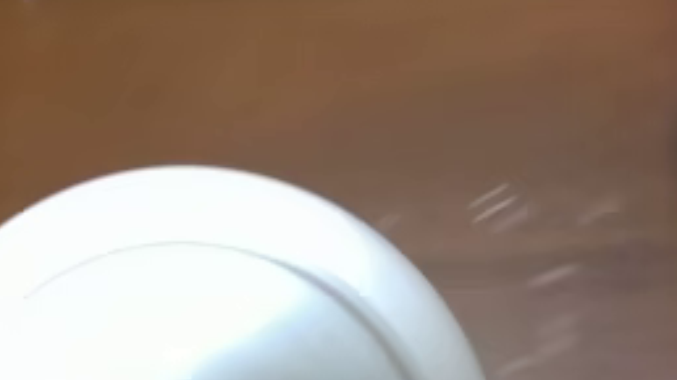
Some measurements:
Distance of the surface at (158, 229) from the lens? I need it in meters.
about 0.071 m
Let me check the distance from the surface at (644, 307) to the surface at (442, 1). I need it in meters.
about 0.161 m
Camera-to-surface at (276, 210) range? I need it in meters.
about 0.073 m
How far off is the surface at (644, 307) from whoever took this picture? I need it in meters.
about 0.346 m
